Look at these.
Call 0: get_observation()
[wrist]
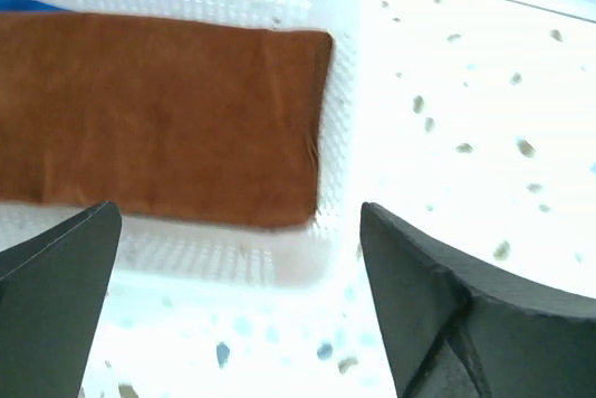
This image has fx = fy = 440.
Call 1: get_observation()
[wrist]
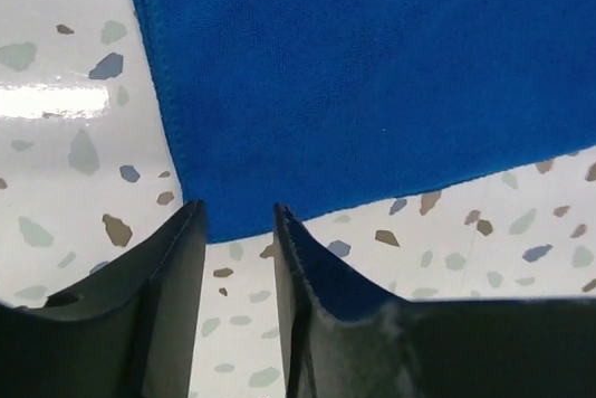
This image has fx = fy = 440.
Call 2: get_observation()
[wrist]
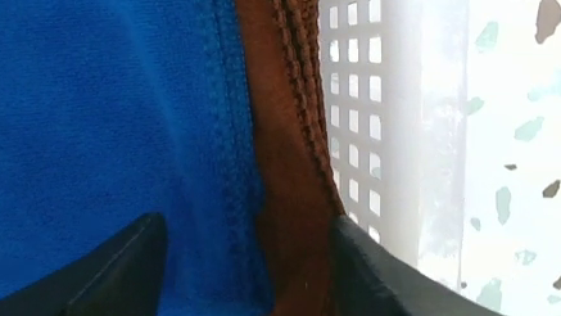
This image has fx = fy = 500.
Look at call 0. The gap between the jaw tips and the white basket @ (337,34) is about 239 mm.
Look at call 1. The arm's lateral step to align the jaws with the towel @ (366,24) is 55 mm right.
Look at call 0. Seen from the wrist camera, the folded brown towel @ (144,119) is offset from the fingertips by 87 mm left.
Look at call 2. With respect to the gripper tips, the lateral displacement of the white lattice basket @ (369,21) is 33 mm right.
